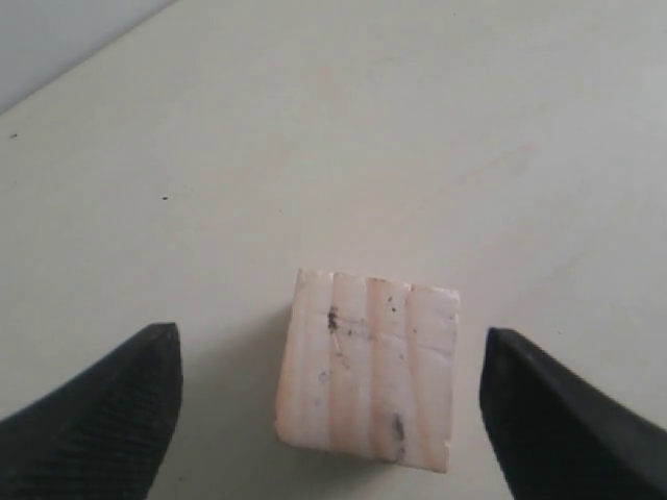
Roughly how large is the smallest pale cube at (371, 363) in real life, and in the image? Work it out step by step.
Physical span ≈ 4.8 cm
Opposite edges: (358, 454), (385, 280)
Span in pixels = sqrt((385 - 358)^2 + (454 - 280)^2) = 176 px
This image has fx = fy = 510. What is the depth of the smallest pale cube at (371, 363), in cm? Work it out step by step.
Depth = focal length * physical span / span in pixels = 510 * 4.8 / 176 = 13.9 cm
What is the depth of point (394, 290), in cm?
15.3
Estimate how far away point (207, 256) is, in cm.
20.8
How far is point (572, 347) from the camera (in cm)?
19.2
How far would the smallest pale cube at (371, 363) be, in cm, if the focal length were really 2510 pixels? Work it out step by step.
Depth = focal length * physical span / span in pixels = 2510 * 4.8 / 176 = 68.5 cm
